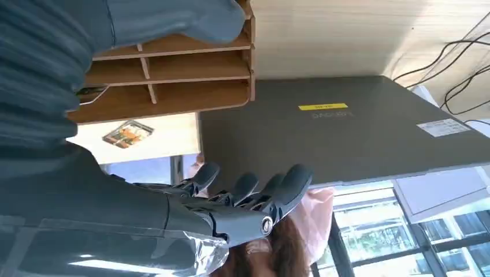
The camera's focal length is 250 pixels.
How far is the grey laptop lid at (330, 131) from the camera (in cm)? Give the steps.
Physical span ≈ 35.1 cm
Endpoints: (201, 136), (467, 126)
Span in pixels = √((467 - 201)² + (136 - 126)²) = 266 px
Distance = focal length × physical span / span in pixels = 250 × 35.1 / 266 = 33.0 cm
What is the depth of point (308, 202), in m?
0.758
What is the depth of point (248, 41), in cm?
23.6
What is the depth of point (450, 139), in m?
0.305
